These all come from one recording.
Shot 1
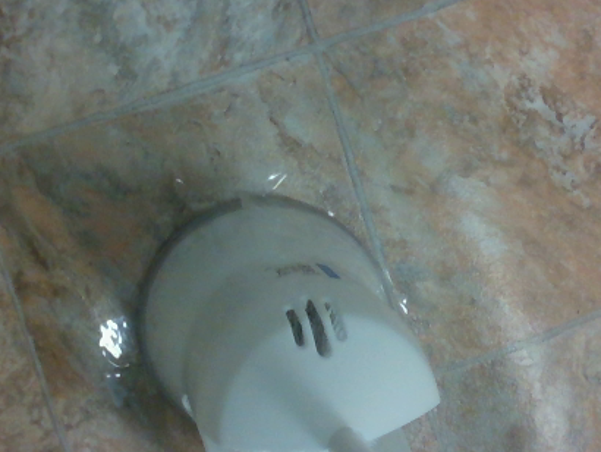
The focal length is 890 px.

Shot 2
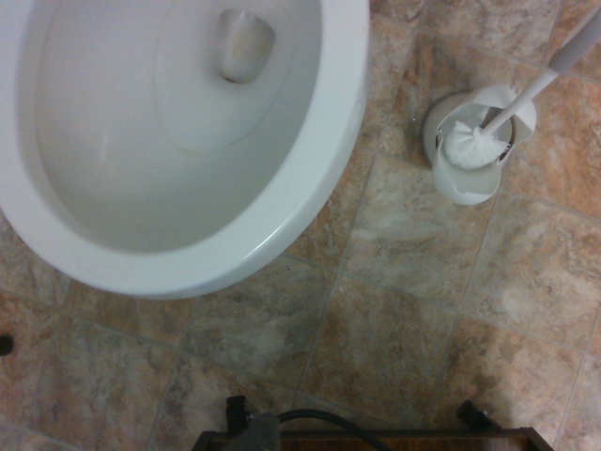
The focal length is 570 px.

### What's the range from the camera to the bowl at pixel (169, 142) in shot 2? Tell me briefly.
Estimated at 70 cm.

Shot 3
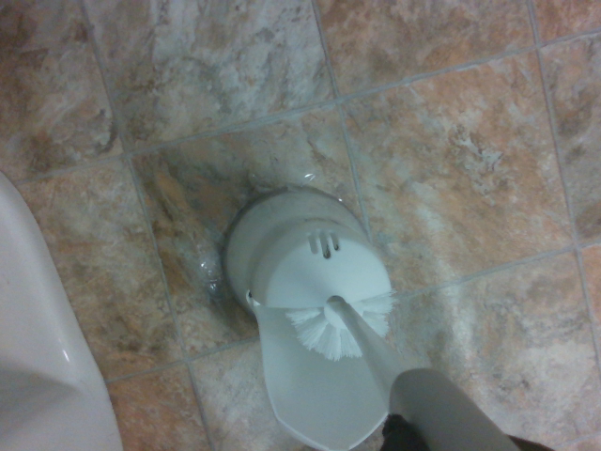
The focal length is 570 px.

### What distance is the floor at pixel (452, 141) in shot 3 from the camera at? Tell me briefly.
Close to 55 cm.

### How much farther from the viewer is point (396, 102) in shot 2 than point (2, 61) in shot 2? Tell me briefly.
Something like 36 cm.

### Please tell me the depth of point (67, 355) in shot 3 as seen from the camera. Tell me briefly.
Roughly 52 cm from the viewpoint.

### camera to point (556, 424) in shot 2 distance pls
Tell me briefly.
I'd say 88 cm.

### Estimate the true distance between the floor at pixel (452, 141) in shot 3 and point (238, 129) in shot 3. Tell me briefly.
Approximately 20 cm.

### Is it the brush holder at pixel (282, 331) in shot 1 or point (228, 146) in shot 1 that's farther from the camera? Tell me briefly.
That would be point (228, 146) in shot 1.

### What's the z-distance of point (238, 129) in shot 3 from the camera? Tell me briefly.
53 cm, roughly.

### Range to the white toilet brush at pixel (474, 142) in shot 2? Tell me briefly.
That's 79 cm.

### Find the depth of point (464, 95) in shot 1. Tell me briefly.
Depth: 51 cm.

